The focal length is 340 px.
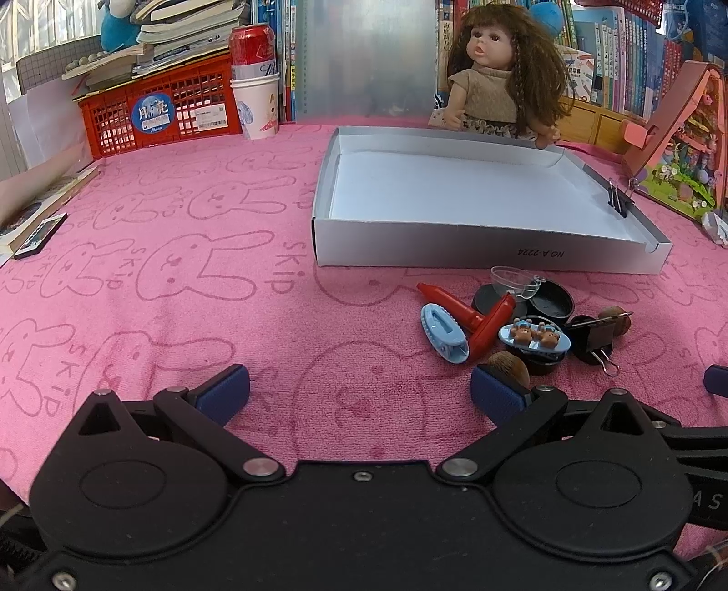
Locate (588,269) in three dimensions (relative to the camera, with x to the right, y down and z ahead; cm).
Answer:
(17.1, -1.3, 21.7)

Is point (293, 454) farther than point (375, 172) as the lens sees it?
No

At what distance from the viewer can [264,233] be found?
255 millimetres

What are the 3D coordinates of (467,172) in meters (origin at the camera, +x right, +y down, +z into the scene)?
(0.114, -0.126, 0.347)

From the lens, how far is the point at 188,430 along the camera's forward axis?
69mm

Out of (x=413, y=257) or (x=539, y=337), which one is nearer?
(x=539, y=337)

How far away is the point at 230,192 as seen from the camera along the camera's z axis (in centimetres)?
31.4

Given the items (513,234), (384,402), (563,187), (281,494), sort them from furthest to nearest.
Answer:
(563,187), (513,234), (384,402), (281,494)

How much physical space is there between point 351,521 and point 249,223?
0.255 m

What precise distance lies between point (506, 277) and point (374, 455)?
12.7cm

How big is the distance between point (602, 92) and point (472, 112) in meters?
0.310

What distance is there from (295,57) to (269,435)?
0.542m

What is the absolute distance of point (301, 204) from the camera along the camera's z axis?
289 mm

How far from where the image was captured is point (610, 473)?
47 millimetres

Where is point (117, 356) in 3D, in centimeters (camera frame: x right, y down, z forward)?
(-14.7, 4.2, 16.1)

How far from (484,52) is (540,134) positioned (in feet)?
0.464

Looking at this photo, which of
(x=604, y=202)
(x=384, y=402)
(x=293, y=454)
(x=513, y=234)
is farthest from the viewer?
(x=604, y=202)

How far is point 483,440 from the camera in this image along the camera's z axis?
2.66 inches

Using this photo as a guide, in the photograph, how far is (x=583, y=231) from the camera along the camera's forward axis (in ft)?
0.863

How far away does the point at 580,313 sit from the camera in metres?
0.187

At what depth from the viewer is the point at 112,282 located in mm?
213

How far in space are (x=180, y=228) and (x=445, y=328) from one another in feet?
0.774

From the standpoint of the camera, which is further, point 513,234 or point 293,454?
point 513,234
